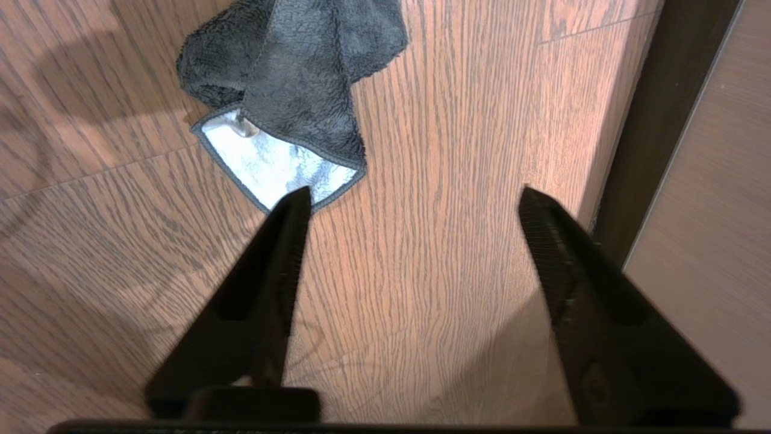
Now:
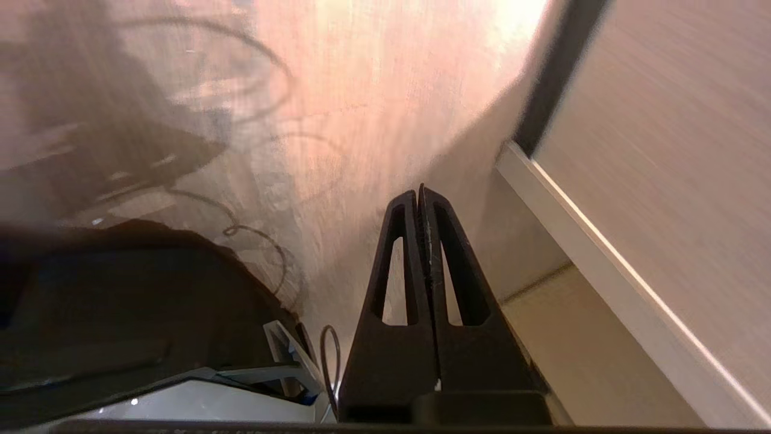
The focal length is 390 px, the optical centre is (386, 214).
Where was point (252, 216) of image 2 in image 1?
out of view
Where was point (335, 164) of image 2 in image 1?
[380, 379]
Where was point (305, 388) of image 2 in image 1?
out of view
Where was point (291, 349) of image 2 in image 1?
out of view
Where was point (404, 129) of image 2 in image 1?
[447, 333]
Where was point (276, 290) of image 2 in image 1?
out of view
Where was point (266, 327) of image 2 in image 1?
out of view
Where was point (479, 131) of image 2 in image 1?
[528, 311]
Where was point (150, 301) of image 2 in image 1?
out of view
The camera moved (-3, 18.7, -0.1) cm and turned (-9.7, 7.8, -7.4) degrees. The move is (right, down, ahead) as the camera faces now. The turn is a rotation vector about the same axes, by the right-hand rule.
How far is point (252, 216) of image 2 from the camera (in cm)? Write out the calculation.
Match in image 1: out of view, so can't triangulate
Estimated depth ≈ 53.1 cm
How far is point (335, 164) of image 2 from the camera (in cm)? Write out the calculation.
Match in image 1: (380, 379)
Lens distortion: small
Without the rotation = (380, 379) rotated by (9.7, -7.8, 7.4) degrees = (312, 302)
Disparity in y = 302 − 164 = 138 px
Pixels from centre = 302 − 214 = 88 px
Depth = (focal length × move down − pixels from centre × move ahead) ÷ disparity = (390 × 18.7 − 88 × (-0.1)) ÷ 138 = (7293 − (-8.8)) ÷ 138 = 7301.8 ÷ 138 = 52.9 cm
